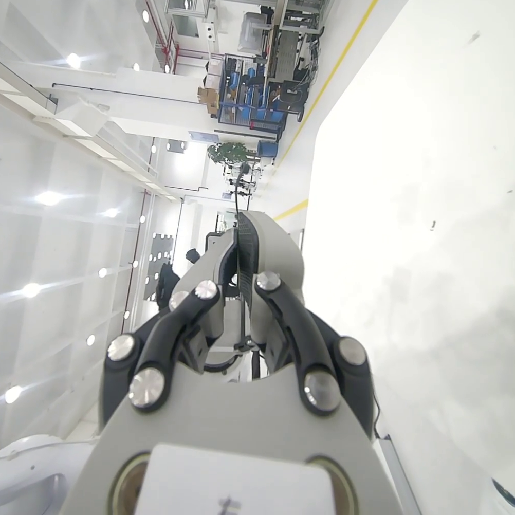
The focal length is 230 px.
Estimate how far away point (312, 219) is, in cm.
67.9
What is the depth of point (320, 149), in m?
0.700
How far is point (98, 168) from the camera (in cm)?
568.1
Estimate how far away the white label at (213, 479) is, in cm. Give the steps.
Real size: about 4.0 cm
Edge pixels: (144, 479), (329, 479)
Size in pixels = 329 - 144 = 185 px
Distance from the camera = focal length * real size / size in pixels = 230 * 4.0 / 185 = 5.0 cm
